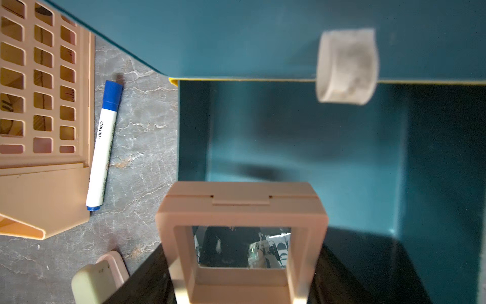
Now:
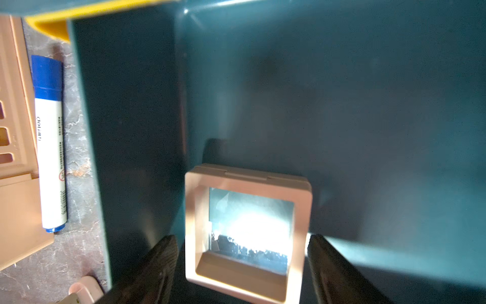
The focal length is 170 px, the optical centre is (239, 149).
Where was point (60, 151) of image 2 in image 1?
[109, 148]
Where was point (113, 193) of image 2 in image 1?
[181, 163]
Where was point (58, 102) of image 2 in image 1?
[115, 113]
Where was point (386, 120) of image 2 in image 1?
[330, 137]
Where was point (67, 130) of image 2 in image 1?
[117, 133]
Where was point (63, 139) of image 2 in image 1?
[112, 139]
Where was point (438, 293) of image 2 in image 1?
[362, 241]
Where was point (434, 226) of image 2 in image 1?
[357, 198]
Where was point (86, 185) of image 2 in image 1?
[125, 175]
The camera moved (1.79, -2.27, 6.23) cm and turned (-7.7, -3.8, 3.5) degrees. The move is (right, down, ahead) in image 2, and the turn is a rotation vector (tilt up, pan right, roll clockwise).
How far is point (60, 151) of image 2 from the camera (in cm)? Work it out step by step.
Same point in image 1: (109, 148)
Lens distortion: small
With the camera's turn undone = (109, 148) rotated by (7.7, 3.8, -3.5) degrees = (125, 133)
Shift in x = 125 - 60 = 65 px
Pixels from centre = 125 - 239 = -114 px
Depth = (focal length × move right - pixels from centre × move ahead) / shift = (170 × 1.79 - (-114) × 6.23) / 65 = (304.3 - (-710.22)) / 65 = 1014.52 / 65 = 15.6 cm
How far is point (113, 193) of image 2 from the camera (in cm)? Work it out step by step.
Same point in image 1: (181, 163)
Lens distortion: small
With the camera's turn undone = (181, 163) rotated by (7.7, 3.8, -3.5) degrees = (194, 143)
Shift in x = 194 - 113 = 81 px
Pixels from centre = 194 - 239 = -45 px
Depth = (focal length × move right - pixels from centre × move ahead) / shift = (170 × 1.79 - (-45) × 6.23) / 81 = (304.3 - (-280.35)) / 81 = 584.65 / 81 = 7.2 cm
